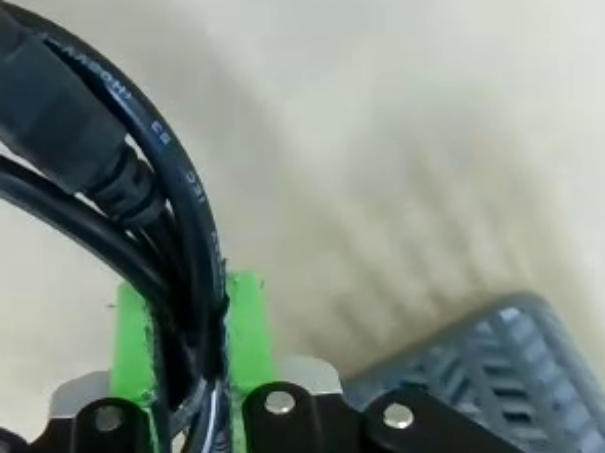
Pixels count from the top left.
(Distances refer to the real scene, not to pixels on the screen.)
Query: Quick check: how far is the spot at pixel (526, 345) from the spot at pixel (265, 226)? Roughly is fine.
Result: 105 mm
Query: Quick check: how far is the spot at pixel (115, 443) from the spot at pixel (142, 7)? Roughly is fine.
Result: 142 mm
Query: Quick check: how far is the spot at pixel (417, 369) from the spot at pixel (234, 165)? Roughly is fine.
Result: 112 mm
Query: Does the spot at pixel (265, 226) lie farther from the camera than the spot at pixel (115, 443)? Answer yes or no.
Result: Yes
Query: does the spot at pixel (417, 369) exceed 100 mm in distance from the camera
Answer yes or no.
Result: Yes
